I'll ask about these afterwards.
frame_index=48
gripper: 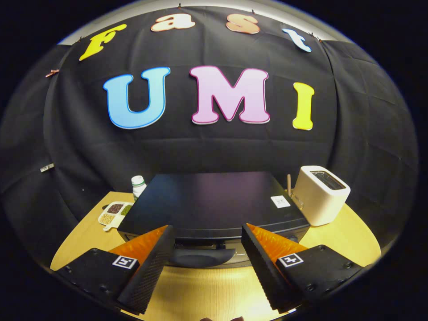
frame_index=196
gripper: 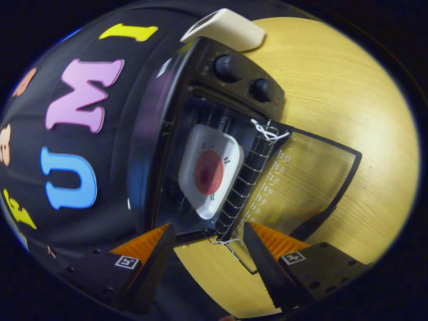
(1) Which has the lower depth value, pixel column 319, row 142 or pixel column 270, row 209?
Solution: pixel column 319, row 142
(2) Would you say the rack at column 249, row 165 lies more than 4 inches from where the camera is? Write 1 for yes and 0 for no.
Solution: 1
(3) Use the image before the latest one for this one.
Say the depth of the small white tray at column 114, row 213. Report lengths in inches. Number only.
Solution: 15.3
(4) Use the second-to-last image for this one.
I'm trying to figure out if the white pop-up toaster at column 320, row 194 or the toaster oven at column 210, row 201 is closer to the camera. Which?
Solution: toaster oven
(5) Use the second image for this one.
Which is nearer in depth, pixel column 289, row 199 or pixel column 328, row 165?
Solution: pixel column 328, row 165
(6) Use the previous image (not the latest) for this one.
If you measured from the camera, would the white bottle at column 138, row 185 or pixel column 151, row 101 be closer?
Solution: white bottle at column 138, row 185
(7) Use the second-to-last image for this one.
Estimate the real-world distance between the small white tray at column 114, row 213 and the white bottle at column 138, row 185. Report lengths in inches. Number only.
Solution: 7.8
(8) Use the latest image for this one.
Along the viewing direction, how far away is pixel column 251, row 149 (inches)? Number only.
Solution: 8.4
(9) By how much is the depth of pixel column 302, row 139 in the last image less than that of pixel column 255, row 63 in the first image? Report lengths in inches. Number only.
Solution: 11.9
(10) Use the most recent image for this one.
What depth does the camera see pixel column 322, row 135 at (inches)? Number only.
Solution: 7.1
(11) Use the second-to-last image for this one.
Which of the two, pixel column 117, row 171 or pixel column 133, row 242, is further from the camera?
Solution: pixel column 117, row 171
